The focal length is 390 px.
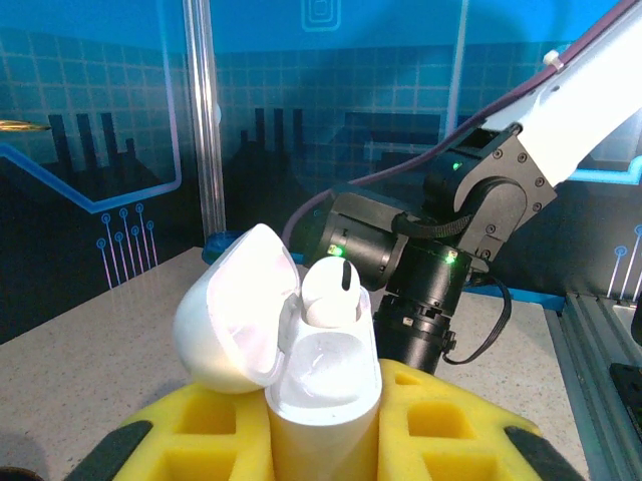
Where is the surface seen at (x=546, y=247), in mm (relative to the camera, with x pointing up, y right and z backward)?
(-12, 389, -669)

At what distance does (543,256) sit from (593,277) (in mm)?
85

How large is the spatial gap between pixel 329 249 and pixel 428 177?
0.339ft

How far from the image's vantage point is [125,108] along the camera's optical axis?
671 mm

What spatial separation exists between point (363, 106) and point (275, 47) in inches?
8.19

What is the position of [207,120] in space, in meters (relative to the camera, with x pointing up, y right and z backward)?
(0.252, -0.240, -0.822)

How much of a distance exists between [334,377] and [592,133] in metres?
0.275

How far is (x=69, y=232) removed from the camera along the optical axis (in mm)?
605

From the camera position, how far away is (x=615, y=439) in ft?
1.282

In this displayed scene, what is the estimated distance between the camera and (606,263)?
0.641 meters

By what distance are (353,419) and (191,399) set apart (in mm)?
32

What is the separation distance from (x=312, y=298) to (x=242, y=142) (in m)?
0.800

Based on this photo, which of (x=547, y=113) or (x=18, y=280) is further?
(x=18, y=280)

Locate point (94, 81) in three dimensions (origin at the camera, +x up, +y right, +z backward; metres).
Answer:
(0.251, -0.358, -0.611)

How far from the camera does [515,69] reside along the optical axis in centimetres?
61.1

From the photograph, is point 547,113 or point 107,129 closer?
point 547,113

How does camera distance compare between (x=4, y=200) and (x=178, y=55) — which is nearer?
(x=4, y=200)

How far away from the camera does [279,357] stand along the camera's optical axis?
7.5 cm

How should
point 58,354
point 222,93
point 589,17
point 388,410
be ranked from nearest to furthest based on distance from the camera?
1. point 388,410
2. point 58,354
3. point 589,17
4. point 222,93

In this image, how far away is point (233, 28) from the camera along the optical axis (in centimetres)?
76.1

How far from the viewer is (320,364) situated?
7.3 cm

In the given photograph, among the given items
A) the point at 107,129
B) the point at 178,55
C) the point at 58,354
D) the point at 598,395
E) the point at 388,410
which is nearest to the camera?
the point at 388,410

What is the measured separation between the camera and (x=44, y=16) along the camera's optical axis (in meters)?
0.534
